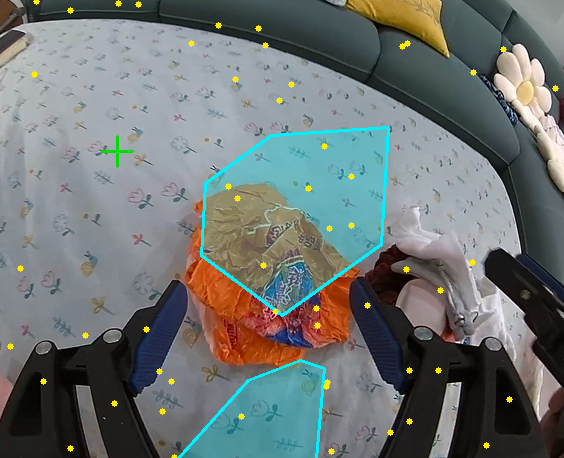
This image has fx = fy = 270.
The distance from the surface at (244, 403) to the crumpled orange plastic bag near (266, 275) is 11 cm.
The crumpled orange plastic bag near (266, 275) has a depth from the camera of 15 cm.
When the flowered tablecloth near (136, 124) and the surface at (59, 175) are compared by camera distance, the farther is the flowered tablecloth near (136, 124).
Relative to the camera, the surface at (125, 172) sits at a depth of 21 cm.
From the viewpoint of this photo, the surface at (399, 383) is 7 cm away.
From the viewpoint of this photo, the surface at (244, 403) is 16 cm away.
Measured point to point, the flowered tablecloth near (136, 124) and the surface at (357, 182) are 24 cm apart.
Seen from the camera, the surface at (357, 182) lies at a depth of 28 cm.
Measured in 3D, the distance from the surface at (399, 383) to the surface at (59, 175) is 29 cm.
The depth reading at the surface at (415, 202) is 29 cm.
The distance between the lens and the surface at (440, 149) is 36 cm.
